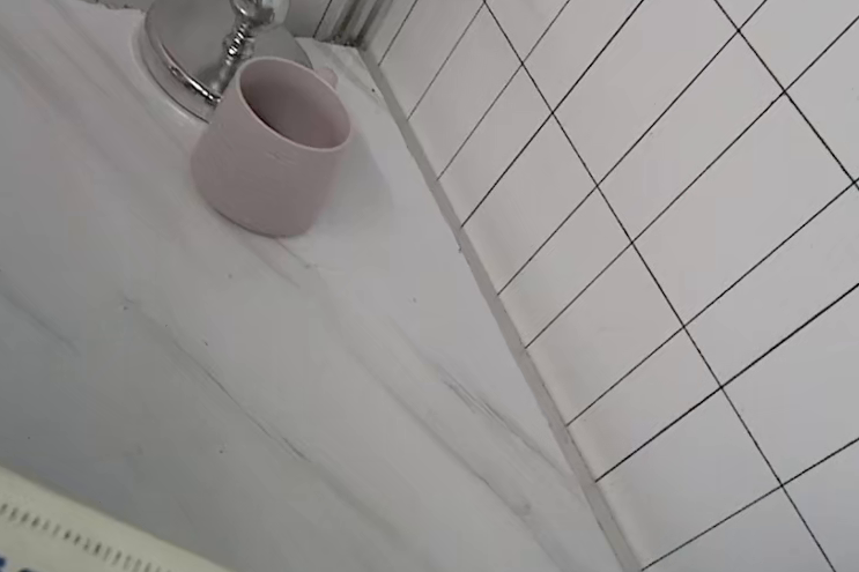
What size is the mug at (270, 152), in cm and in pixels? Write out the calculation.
Actual size ≈ 12.7 cm
Edges: (233, 222), (315, 72)
Apparent size = √((315 − 233)² + (222 − 72)²) = 171 px
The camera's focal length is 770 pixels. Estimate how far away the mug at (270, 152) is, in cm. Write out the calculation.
Distance = focal length × actual size ÷ apparent size = 770 × 12.7 ÷ 171 = 57.2 cm
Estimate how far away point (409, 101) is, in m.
0.825
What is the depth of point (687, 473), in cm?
61.6
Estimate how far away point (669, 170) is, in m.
0.611
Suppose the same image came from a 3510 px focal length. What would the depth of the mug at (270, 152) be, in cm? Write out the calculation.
Distance = focal length × actual size ÷ apparent size = 3510 × 12.7 ÷ 171 = 260.7 cm
